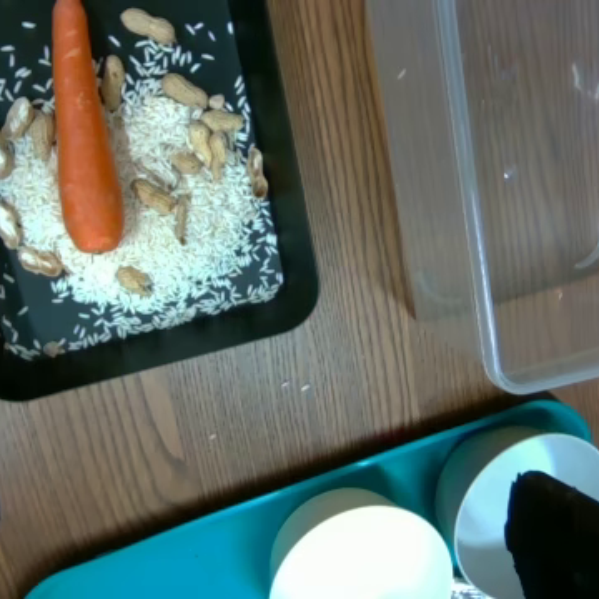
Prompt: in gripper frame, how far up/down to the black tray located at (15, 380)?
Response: Down by 0.097 meters.

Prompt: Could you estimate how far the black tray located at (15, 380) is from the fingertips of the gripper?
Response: 0.239 meters.

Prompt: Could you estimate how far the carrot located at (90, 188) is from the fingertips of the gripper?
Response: 0.210 meters.

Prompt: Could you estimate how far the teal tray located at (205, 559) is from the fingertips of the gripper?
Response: 0.293 meters.

